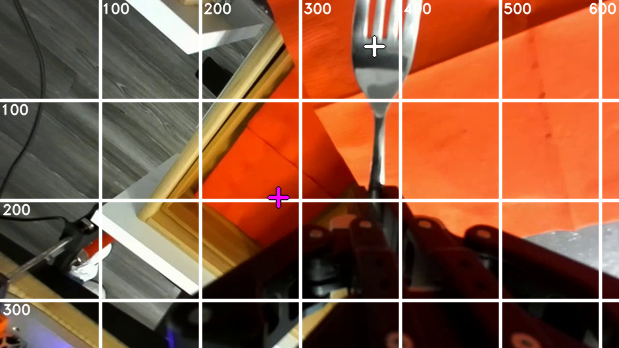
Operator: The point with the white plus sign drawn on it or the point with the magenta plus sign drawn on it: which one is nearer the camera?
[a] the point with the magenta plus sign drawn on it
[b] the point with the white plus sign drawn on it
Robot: b
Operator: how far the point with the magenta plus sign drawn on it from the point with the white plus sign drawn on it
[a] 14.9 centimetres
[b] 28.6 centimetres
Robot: b
